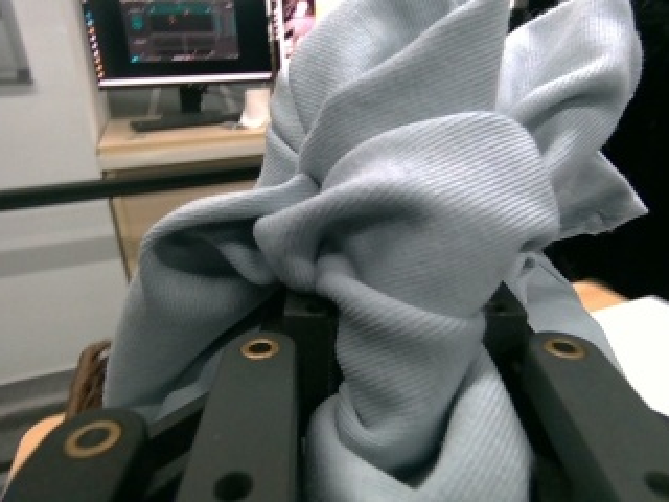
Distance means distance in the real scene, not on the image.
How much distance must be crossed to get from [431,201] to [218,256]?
0.154 ft

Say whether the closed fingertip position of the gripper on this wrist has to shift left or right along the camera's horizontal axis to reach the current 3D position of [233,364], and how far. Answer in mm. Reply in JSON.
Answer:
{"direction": "left", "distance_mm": 26}

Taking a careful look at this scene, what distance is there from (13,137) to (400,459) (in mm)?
1375

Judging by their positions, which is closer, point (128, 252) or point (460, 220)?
point (460, 220)

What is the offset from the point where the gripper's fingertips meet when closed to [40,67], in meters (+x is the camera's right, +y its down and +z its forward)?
(-0.734, -0.458, 0.999)

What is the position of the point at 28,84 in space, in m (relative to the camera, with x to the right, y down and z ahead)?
(-0.755, -0.410, 1.113)

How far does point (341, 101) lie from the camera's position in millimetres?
79

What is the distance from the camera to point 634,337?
54.9cm

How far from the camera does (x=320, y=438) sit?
0.08 m

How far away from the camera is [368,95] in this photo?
78mm

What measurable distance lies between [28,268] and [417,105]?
144.9 centimetres

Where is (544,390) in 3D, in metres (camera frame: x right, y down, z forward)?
(0.031, 0.021, 0.067)

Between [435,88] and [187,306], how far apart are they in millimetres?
63

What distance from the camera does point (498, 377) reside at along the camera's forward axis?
76 mm

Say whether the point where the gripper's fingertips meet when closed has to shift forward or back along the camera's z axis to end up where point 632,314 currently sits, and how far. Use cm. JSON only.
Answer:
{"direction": "forward", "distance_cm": 48.0}

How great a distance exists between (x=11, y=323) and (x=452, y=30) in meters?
1.54

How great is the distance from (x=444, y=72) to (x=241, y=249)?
0.164 ft

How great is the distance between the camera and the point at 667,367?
1.625ft

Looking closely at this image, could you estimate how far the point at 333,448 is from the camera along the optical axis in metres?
0.07

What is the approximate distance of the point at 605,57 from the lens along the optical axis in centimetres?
8.1

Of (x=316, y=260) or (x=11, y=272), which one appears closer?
(x=316, y=260)

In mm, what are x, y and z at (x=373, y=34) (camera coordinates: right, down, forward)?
(7, -41, 85)

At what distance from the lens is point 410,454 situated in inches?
3.00

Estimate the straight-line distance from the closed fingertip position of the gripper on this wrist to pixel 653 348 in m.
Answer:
0.56

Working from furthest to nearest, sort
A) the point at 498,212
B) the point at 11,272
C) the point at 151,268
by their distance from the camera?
the point at 11,272 > the point at 151,268 > the point at 498,212

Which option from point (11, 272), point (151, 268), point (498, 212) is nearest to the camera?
point (498, 212)

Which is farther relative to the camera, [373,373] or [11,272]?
[11,272]
